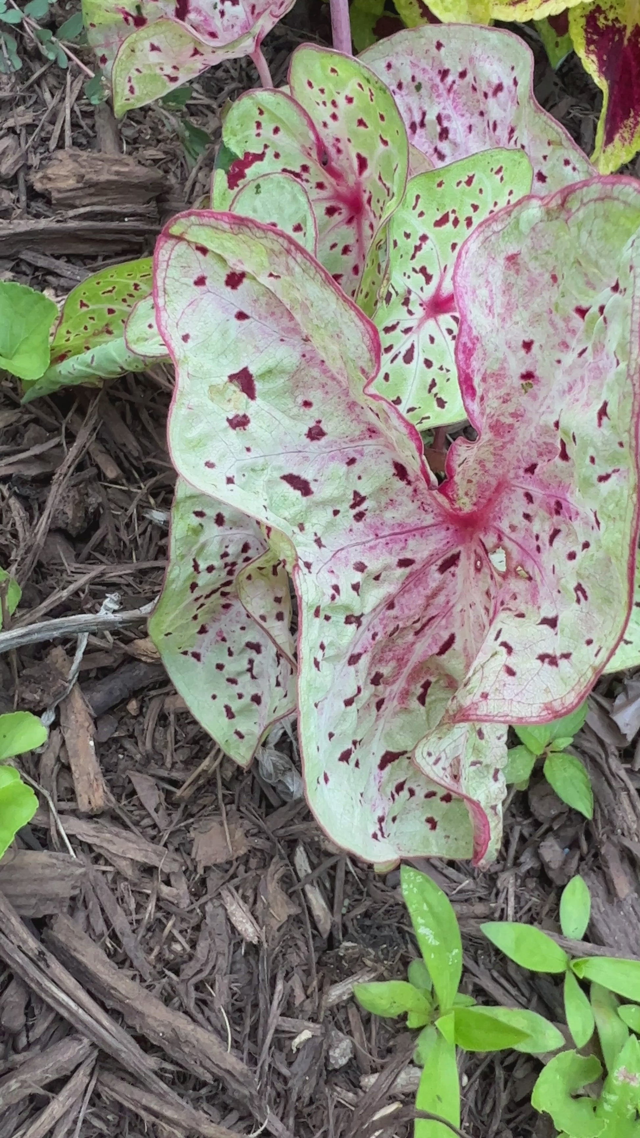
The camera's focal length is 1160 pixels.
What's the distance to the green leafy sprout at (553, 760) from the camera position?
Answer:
15.2 in
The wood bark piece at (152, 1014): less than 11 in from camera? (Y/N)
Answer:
N
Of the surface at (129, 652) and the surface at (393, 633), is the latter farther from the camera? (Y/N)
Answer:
N
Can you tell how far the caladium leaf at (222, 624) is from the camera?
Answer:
13.4 in
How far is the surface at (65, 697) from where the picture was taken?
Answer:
14.6 in
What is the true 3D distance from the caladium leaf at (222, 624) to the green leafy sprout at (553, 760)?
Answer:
4.9 in
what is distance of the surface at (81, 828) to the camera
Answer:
14.3 in
